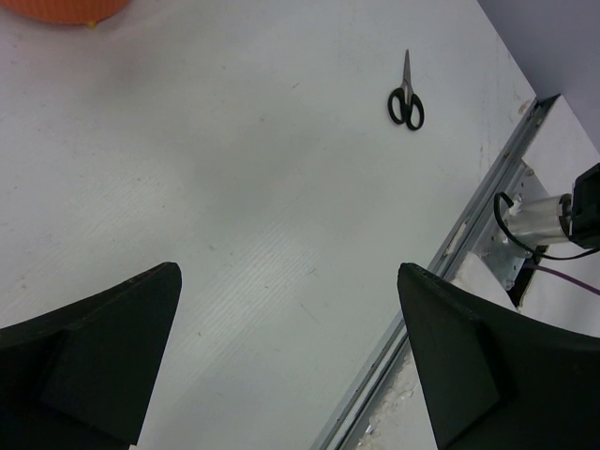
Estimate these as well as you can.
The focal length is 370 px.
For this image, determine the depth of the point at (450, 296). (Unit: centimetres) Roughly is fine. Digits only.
10

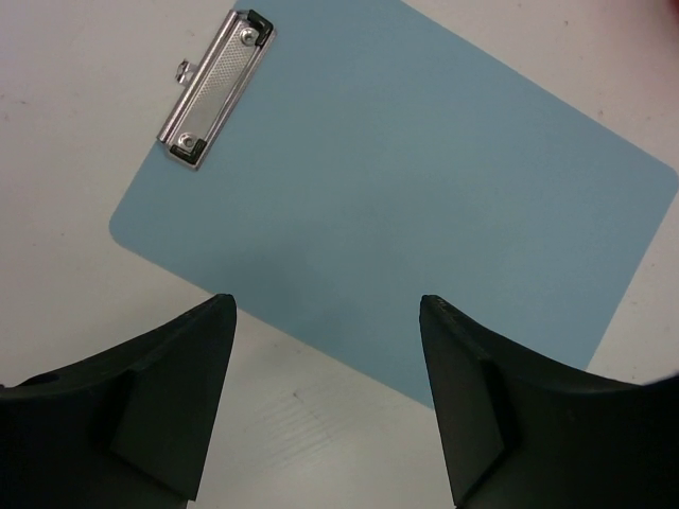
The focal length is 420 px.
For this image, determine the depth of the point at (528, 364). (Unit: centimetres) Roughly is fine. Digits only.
8

